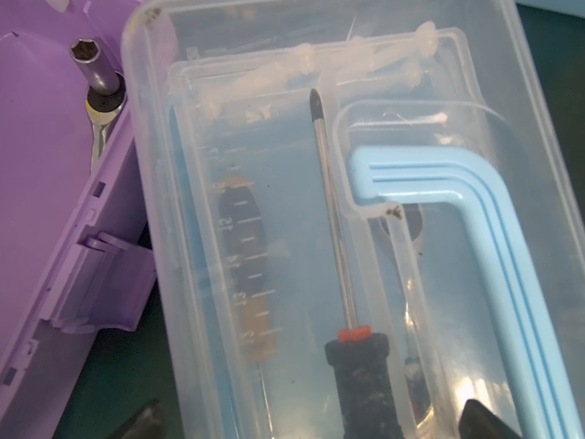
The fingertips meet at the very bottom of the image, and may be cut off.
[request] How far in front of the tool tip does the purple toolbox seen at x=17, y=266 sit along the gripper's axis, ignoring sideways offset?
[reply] Roughly 10.5 cm
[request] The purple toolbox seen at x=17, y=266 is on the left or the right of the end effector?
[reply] Left
